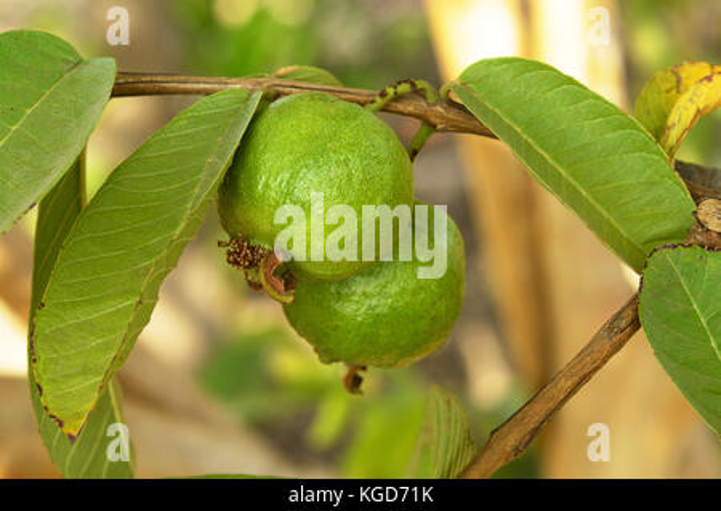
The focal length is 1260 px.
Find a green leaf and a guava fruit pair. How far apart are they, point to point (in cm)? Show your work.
Green leaf: at (130, 253), depth ≈ 33.5 cm
Guava fruit pair: at (346, 180), depth ≈ 34.7 cm
Difference in the image plane ≈ 6.1 cm
Depth difference = 34.7 − 33.5 = 1.2 cm
Total distance = √(difference in the image plane² + depth difference²) = √(6.1² + 1.2²) = 6.2 cm
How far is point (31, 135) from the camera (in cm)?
33.2
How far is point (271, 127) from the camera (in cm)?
35.2
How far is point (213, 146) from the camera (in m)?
0.34
